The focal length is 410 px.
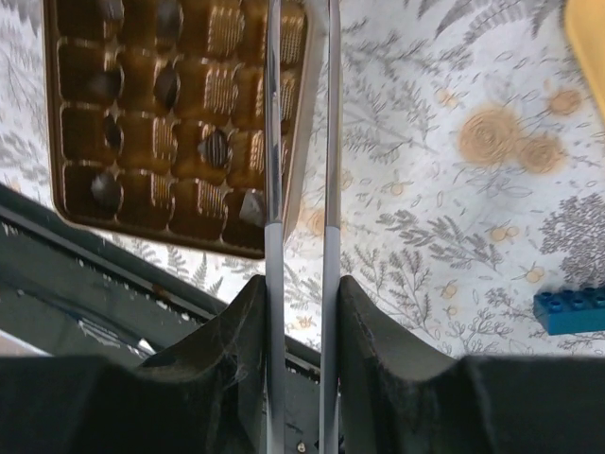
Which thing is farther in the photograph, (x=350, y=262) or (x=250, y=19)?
(x=350, y=262)

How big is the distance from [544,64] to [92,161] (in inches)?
13.53

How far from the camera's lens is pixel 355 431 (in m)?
0.080

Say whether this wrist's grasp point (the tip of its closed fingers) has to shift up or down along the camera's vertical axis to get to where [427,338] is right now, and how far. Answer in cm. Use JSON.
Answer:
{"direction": "down", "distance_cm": 8.0}

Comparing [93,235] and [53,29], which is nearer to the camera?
[53,29]

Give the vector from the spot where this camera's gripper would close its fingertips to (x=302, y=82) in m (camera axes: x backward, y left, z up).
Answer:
(-0.113, 0.000, 0.112)

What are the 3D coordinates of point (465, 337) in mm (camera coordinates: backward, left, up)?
(-357, -144, -97)

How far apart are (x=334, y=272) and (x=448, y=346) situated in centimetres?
28.0

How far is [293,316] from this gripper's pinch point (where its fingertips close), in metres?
0.237

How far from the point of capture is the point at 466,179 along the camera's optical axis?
1.045 ft

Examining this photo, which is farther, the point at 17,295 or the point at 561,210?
the point at 17,295

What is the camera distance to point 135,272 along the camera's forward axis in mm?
395

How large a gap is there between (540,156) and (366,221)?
0.140 metres

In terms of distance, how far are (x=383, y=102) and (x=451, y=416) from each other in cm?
30.1

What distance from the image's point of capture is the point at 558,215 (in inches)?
12.43

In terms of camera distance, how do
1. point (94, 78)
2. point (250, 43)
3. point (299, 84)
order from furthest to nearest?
1. point (94, 78)
2. point (250, 43)
3. point (299, 84)

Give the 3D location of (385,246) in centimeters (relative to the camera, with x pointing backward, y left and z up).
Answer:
(-34.5, -7.0, -1.6)

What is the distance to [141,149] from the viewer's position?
1.029ft

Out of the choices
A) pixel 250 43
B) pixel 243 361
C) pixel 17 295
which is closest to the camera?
pixel 243 361

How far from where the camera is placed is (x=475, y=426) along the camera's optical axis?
32 millimetres

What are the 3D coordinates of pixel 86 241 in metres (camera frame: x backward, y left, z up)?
(-0.391, 0.207, -0.014)

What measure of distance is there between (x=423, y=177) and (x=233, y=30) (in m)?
0.178

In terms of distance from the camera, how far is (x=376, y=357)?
0.240ft

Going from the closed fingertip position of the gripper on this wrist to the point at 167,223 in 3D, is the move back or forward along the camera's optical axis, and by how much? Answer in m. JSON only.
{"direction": "forward", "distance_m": 0.167}

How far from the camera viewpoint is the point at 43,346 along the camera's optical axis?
42.8 centimetres

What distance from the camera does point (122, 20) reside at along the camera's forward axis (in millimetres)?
299

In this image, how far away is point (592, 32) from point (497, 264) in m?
0.177
